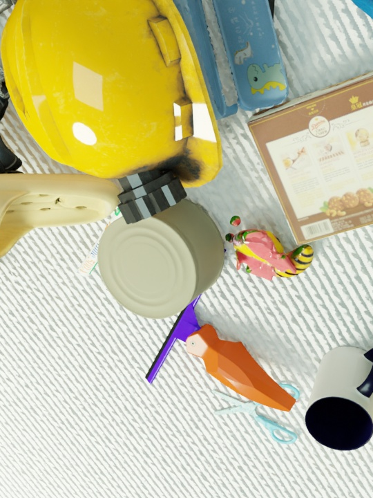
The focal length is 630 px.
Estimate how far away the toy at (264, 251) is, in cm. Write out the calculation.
Edge pixels: (225, 236), (309, 266)
True size parallel to the image plane ≈ 10.1 cm
Size in the image = √((309 - 225)² + (266 - 236)²) = 89 px
Distance from the camera = focal length × true size / size in the image = 630 × 10.1 / 89 = 71.5 cm
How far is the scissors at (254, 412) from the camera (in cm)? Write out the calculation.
Edge pixels: (212, 392), (299, 392)
True size parallel to the image plane ≈ 11.8 cm
Size in the image = 299 - 212 = 87 px
Distance from the camera = focal length × true size / size in the image = 630 × 11.8 / 87 = 85.4 cm
